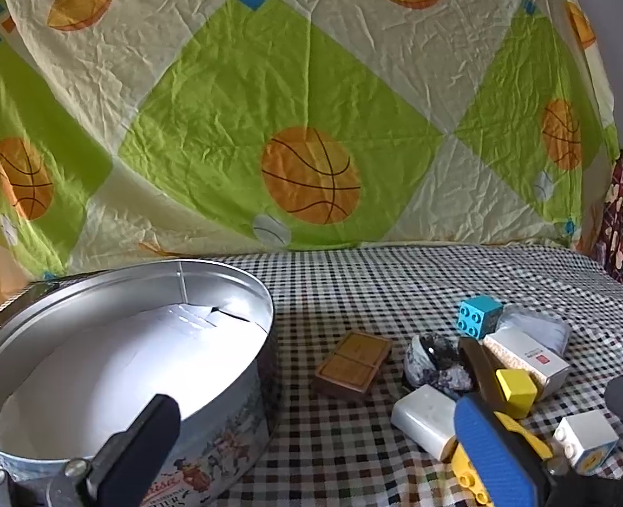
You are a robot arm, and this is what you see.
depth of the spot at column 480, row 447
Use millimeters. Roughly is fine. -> ~77 mm
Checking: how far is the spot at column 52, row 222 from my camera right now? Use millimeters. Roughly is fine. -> ~445 mm
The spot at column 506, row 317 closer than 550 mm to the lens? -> yep
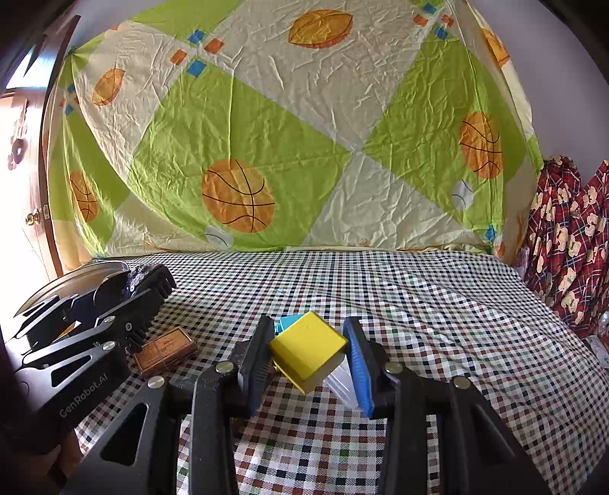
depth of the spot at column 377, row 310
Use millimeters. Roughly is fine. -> ~299 mm
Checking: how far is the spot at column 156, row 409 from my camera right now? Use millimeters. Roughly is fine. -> ~50 mm
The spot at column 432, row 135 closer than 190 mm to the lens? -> nope
